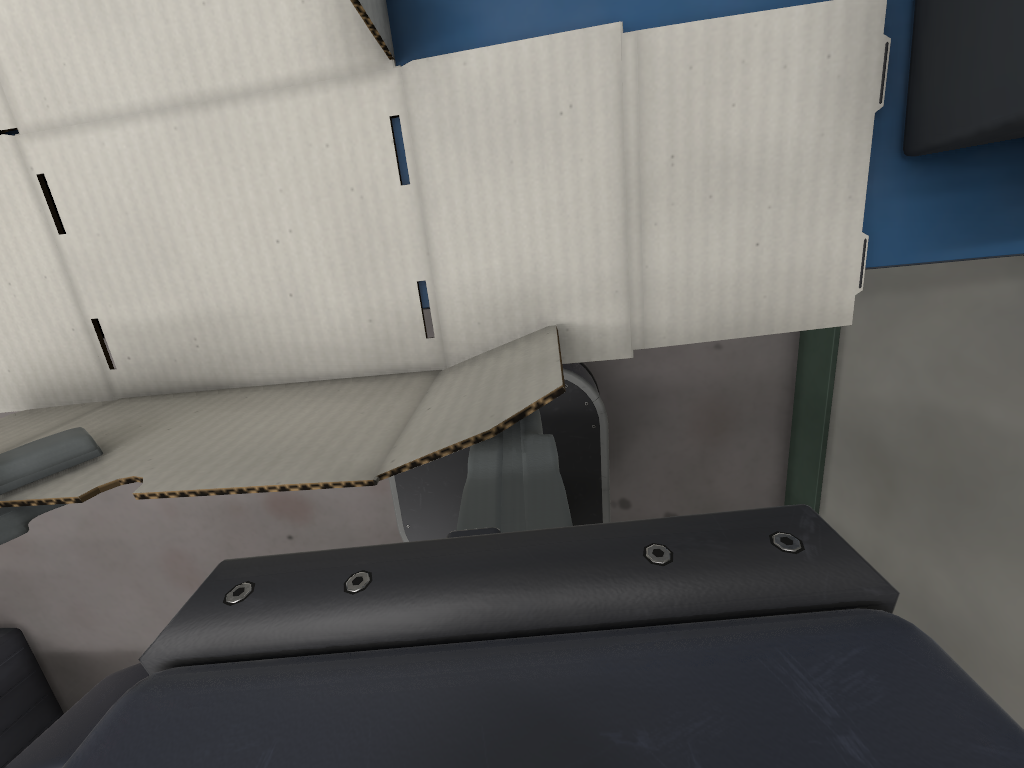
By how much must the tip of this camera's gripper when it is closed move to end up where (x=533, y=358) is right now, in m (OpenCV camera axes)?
(0.008, -0.026, 0.005)

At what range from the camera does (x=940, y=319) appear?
24.09 inches

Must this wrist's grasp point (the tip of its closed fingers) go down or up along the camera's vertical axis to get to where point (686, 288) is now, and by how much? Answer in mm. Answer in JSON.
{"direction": "up", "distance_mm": 62}

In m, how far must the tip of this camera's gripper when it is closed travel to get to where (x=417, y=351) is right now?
0.083

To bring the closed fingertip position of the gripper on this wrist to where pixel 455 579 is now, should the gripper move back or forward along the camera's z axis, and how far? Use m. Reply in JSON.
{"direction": "back", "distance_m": 0.097}

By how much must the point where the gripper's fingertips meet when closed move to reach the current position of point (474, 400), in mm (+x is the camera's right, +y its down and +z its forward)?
(-15, -9, -9)

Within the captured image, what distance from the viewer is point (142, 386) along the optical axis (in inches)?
9.39

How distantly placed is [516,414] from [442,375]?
8.8cm

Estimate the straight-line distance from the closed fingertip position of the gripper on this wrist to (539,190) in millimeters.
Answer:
112

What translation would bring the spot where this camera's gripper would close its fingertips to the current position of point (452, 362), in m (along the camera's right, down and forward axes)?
(-0.033, -0.027, 0.055)

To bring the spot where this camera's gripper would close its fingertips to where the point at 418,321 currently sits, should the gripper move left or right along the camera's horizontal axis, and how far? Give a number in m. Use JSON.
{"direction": "left", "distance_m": 0.051}

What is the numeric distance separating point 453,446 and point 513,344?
0.084 m

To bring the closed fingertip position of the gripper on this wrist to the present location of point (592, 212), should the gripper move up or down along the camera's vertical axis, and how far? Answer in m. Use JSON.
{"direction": "up", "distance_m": 0.097}

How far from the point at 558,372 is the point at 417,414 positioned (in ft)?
0.212

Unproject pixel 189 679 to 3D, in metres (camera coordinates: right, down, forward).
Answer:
(-0.044, 0.041, 0.055)

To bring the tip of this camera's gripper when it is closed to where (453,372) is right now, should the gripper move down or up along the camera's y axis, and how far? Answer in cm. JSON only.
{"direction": "up", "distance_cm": 2.2}

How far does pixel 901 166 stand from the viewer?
0.579ft

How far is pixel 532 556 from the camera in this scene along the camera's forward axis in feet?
0.225

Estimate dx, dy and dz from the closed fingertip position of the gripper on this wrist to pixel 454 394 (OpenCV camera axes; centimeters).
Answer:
(-2.5, -1.1, 0.8)

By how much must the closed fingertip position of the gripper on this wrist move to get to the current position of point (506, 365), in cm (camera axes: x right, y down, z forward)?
(-0.3, -2.4, 1.3)
